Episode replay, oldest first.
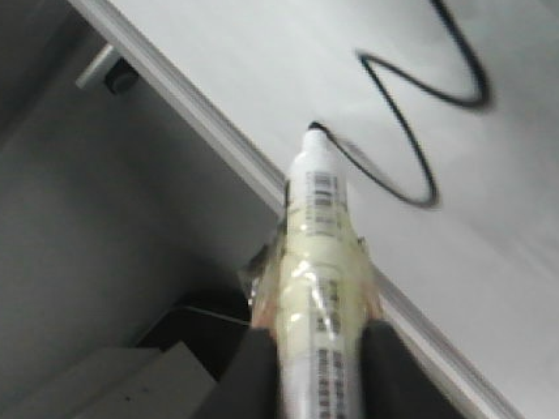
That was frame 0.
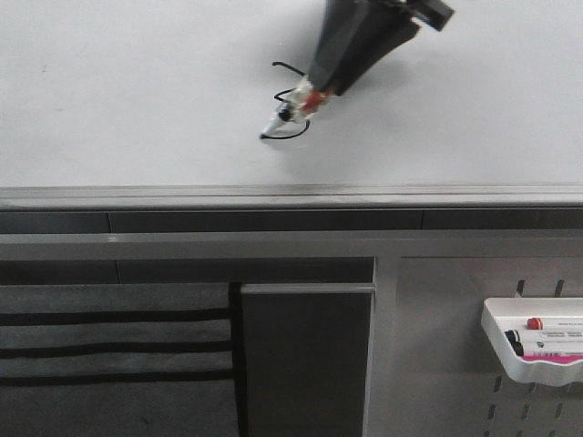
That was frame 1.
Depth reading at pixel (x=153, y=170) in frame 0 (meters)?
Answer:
~1.18 m
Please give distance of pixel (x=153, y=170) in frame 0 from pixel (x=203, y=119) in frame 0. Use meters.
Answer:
~0.97 m
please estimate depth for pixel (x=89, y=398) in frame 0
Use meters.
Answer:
~0.83 m
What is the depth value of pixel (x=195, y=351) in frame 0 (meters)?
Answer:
~0.97 m
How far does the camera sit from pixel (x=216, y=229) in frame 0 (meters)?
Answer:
~1.13 m
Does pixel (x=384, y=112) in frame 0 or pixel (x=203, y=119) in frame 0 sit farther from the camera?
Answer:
pixel (x=203, y=119) in frame 0
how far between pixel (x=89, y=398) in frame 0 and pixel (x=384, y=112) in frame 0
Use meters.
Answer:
~0.78 m
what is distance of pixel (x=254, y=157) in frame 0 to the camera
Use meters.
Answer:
~0.22 m
